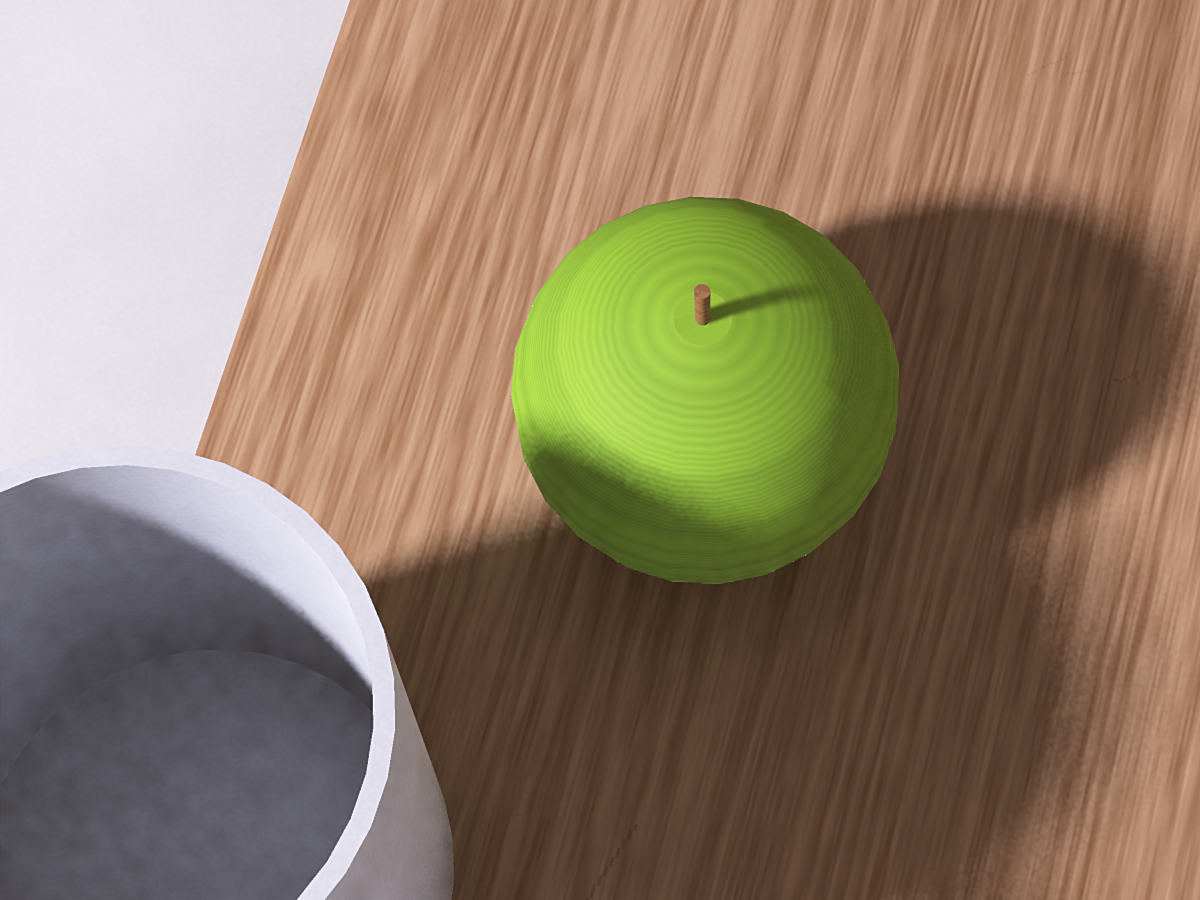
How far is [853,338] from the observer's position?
477 millimetres

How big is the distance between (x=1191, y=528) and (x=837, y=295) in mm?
83

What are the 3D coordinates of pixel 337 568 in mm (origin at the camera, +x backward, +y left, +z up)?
(-423, 37, -17)

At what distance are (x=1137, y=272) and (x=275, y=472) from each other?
156 mm

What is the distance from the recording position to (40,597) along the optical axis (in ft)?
1.536

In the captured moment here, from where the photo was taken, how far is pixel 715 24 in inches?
21.87

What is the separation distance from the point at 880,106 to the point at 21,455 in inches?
6.55

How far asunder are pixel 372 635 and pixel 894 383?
111 mm

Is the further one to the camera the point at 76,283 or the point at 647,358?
the point at 76,283

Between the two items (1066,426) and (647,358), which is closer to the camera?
(647,358)

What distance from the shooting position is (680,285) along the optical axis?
0.473 meters

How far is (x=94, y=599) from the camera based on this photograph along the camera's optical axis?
1.570 ft

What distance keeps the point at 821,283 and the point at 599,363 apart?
3.8cm

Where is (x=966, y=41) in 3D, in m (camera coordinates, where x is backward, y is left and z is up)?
(-0.552, -0.067, 0.075)

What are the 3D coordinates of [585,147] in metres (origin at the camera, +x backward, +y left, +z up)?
(-0.547, 0.003, 0.055)

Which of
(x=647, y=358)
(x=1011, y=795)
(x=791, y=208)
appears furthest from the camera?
(x=791, y=208)

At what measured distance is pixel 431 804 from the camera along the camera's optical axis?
1.525ft

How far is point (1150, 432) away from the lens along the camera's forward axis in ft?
1.714

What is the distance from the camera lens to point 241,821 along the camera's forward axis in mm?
500

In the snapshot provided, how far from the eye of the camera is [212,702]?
20.00 inches

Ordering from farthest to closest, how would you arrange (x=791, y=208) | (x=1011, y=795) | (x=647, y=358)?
(x=791, y=208) → (x=1011, y=795) → (x=647, y=358)

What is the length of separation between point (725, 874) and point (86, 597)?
0.114m

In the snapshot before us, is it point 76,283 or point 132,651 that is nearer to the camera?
point 132,651
